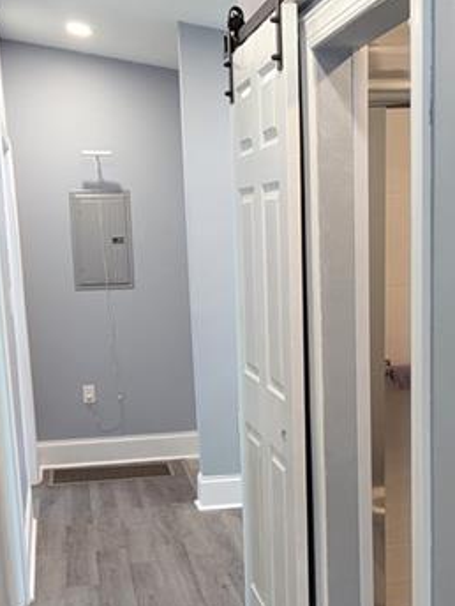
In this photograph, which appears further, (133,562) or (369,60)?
(133,562)

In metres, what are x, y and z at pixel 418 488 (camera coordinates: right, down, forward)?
(0.37, 0.36, 1.65)

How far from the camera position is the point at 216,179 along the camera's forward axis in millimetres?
4877

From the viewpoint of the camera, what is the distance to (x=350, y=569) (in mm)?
2369

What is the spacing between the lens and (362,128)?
2.31m

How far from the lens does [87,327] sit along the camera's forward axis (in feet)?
19.2

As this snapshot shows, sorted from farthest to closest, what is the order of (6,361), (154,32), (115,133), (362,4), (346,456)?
(115,133), (154,32), (6,361), (346,456), (362,4)

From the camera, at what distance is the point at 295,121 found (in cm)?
236

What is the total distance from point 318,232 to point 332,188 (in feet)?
0.38

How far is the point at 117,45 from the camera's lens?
537 centimetres

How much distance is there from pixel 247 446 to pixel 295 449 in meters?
0.66

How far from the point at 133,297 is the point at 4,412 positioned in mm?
2430

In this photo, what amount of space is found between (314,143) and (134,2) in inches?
93.7

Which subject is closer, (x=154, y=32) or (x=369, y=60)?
(x=369, y=60)

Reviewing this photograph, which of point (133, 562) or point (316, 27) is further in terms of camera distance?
point (133, 562)

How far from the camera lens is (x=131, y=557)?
417 cm

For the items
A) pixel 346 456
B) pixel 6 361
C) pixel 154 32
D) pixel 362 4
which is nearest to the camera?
pixel 362 4

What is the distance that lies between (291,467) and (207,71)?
2922 millimetres

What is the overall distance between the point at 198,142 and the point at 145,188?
115cm

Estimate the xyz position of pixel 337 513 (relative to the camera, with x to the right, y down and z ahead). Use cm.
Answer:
(30, 58, 235)

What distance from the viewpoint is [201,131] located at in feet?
16.0

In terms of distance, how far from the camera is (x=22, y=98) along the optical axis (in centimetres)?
574

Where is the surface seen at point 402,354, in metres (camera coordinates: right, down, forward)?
(0.62, 0.18, 3.08)
